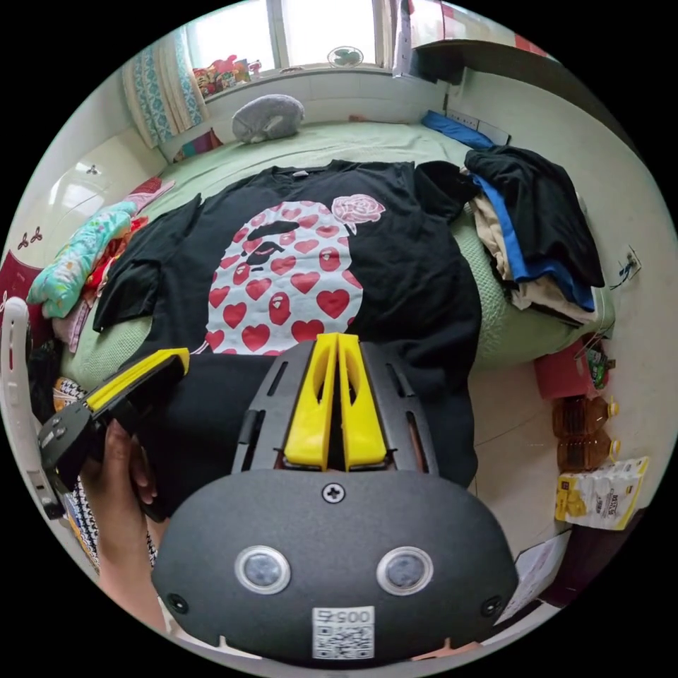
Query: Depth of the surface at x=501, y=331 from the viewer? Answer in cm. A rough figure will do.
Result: 21 cm.
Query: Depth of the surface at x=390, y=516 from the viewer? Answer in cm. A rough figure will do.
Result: 4 cm.
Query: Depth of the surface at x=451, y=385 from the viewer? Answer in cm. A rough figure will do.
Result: 18 cm.
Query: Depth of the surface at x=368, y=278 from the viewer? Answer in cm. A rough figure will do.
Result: 22 cm.
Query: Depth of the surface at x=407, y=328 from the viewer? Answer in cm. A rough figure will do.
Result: 21 cm.
